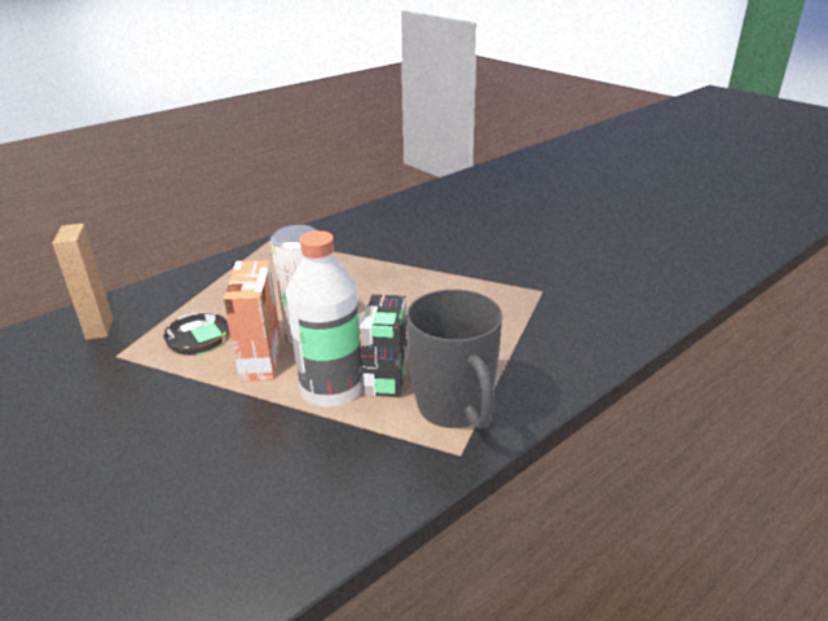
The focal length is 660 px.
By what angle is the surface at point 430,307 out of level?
~90 deg
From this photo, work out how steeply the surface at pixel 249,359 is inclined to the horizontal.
~90 deg
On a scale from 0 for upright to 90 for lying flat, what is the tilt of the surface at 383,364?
~0 deg
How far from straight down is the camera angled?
~57 deg
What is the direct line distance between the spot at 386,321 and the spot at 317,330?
~3 inches
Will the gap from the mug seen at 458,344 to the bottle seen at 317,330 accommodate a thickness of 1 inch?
Yes
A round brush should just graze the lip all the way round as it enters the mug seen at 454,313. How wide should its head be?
~3 inches
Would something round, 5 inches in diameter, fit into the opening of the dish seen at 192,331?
No
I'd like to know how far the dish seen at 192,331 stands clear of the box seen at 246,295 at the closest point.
~1 inch
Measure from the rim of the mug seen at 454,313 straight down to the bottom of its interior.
~4 inches
